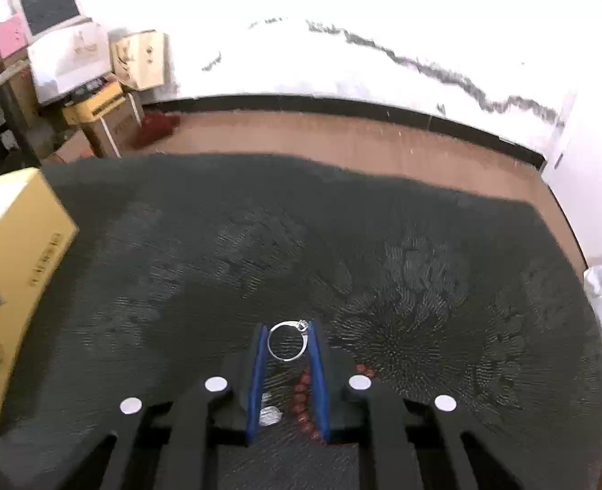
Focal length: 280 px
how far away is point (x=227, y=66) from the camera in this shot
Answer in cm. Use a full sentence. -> Measured from the camera, point (x=227, y=66) is 122.7 cm away.
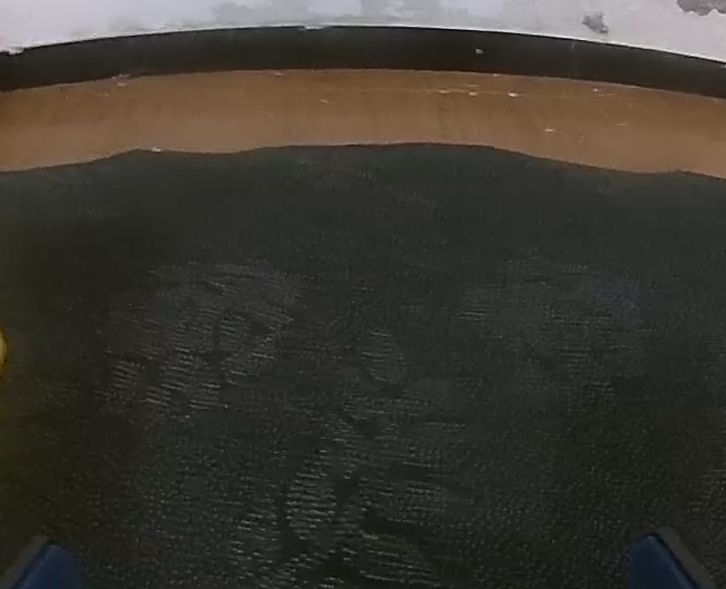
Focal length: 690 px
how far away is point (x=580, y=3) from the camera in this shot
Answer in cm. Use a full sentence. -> Measured from the camera, point (x=580, y=3) is 143.7 cm away.
